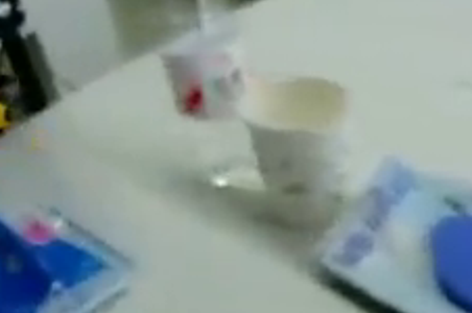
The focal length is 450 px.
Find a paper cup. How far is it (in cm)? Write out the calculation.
Position in the image: (291, 115)
Endpoints: (294, 78), (294, 222)
Size in pixels = 222 − 78 = 144 px
Real size ≈ 9.6 cm
Depth = focal length × real size / size in pixels = 450 × 9.6 / 144 = 30.0 cm
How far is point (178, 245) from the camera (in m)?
0.297
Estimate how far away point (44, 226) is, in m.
0.329
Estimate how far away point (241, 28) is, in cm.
68.4
